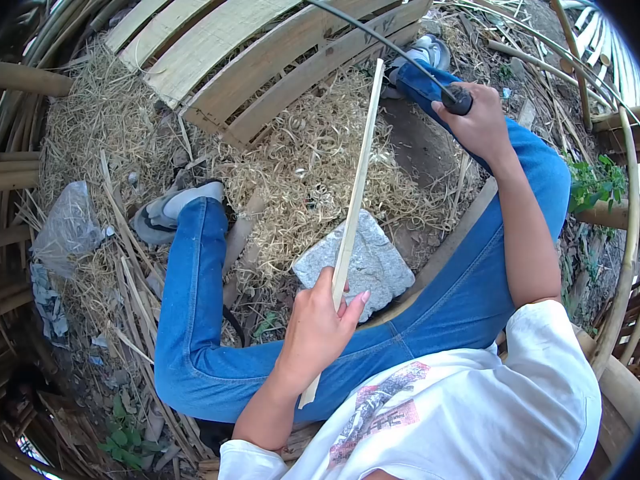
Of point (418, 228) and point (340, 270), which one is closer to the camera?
point (340, 270)

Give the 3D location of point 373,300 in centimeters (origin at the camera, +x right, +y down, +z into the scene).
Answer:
(11.4, 12.6, 50.1)

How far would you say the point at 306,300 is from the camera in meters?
0.271

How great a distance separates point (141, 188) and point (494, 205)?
88.8 cm

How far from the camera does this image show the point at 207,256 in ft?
1.445

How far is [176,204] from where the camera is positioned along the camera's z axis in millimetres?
500

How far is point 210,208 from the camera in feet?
1.609

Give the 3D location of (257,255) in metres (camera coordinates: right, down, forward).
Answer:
(-0.143, 0.035, 0.552)

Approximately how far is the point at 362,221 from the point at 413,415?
367mm

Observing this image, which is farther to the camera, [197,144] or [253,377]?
[197,144]

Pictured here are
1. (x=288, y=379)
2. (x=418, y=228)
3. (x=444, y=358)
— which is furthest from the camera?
(x=418, y=228)

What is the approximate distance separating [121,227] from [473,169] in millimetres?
1067

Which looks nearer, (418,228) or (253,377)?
(253,377)

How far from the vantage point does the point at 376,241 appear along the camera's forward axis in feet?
1.612

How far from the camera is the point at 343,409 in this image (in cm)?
28.7

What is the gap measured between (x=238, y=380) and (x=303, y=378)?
144 mm

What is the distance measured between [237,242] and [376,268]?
31.8 cm

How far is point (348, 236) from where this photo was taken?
28.9cm

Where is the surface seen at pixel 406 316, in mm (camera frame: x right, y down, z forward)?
(156, 134, 404)

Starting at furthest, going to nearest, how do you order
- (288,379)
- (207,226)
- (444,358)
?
(207,226) → (444,358) → (288,379)

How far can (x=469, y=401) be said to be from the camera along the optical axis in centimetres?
17.1

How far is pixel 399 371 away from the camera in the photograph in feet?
0.971

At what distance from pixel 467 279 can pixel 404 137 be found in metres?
0.384
